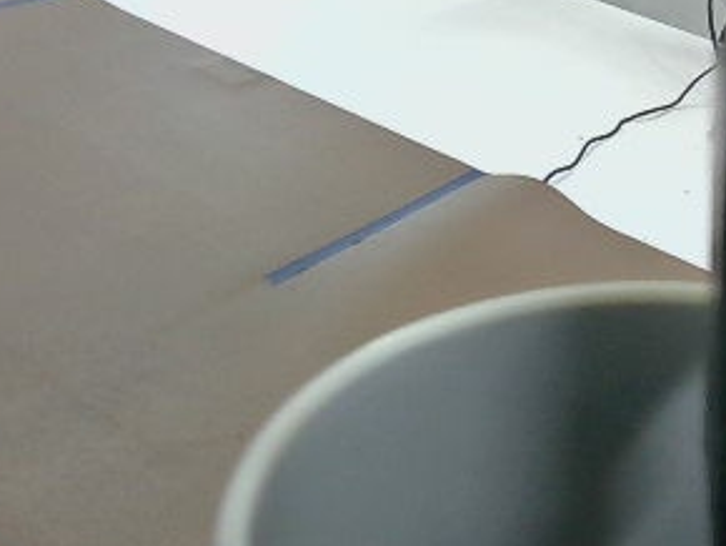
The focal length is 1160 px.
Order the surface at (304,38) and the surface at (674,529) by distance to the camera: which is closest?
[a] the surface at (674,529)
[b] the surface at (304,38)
[a]
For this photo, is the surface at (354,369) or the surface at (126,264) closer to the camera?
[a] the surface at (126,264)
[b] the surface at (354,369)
[b]
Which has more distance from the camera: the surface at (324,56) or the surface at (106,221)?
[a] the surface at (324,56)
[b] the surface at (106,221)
[a]
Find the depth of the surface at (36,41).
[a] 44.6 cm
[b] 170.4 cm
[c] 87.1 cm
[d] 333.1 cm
[c]
